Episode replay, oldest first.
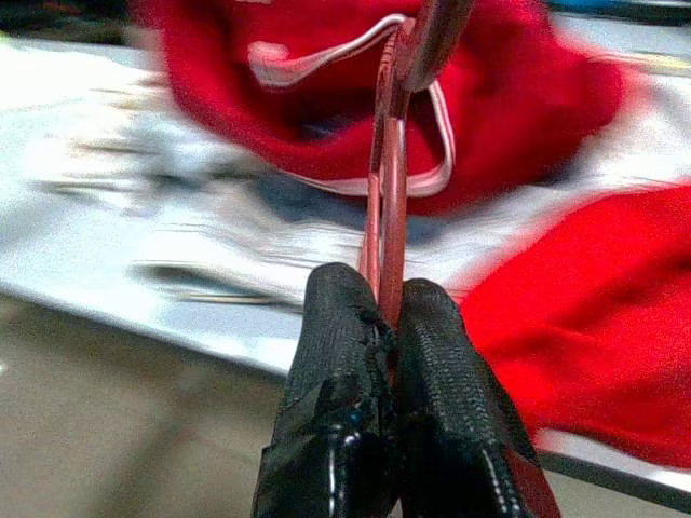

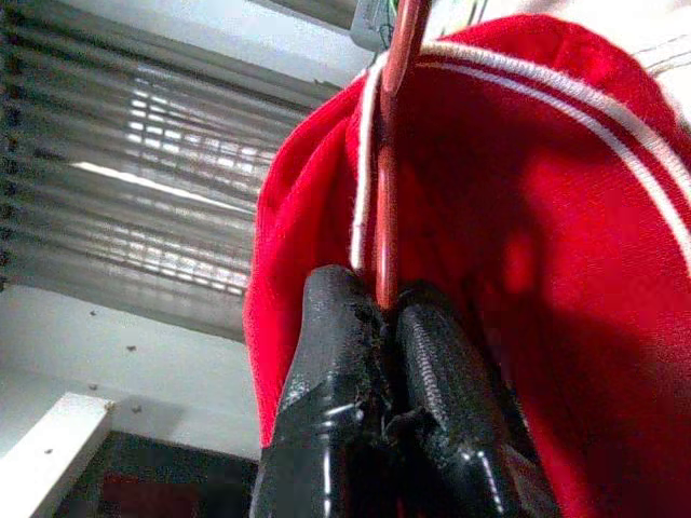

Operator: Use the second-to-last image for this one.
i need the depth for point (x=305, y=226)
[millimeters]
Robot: 273
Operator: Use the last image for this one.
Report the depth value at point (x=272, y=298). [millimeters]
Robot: 115
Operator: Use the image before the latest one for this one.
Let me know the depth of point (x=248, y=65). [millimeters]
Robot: 242
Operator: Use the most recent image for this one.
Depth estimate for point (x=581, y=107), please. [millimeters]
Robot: 110
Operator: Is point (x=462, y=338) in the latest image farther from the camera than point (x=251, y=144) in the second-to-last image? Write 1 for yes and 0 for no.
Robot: 0
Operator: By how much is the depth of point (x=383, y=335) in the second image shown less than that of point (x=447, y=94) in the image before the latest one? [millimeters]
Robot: 150
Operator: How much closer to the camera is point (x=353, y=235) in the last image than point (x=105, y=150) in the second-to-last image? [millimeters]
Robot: 323
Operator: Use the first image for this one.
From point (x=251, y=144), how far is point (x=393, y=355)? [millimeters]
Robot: 203
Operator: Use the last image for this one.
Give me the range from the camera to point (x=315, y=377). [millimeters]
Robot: 62
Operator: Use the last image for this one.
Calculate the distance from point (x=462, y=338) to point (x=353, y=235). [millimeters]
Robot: 41
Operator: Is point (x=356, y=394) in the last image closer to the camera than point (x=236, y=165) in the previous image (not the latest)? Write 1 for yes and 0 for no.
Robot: 1
